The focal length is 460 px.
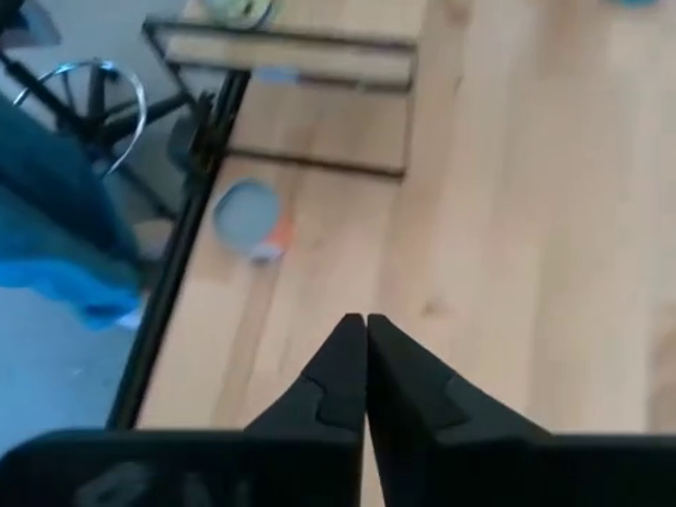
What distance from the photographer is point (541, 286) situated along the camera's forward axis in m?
0.41

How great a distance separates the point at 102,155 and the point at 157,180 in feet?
0.58

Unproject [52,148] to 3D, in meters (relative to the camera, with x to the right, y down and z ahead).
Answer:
(-0.559, -0.205, 0.864)

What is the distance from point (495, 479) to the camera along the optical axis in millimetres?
46

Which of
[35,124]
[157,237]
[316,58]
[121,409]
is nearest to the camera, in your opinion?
[316,58]

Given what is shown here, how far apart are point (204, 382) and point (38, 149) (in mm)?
671

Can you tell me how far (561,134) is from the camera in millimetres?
457

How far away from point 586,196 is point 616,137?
7.2 centimetres

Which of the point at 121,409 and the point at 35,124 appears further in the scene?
the point at 35,124

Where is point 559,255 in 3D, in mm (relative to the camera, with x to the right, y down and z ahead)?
(201, 2, 421)

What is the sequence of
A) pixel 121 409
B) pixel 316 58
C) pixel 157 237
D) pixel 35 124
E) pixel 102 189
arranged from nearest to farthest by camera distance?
1. pixel 316 58
2. pixel 121 409
3. pixel 35 124
4. pixel 102 189
5. pixel 157 237

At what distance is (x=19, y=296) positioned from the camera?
4.463ft

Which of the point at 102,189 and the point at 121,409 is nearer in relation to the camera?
the point at 121,409

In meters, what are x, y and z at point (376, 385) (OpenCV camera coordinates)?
(0.007, 0.025, 0.089)

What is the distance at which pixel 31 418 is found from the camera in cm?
124.7

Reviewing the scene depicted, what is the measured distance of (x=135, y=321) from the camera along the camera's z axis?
1275mm

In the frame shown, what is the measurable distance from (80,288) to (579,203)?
3.267ft

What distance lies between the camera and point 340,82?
0.33 metres

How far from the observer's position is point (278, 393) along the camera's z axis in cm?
41.0

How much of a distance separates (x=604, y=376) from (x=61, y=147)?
98.1 cm

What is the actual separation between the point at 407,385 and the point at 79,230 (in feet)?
3.70

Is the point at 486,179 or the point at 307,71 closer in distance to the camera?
the point at 307,71

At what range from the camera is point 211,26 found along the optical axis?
31.8cm
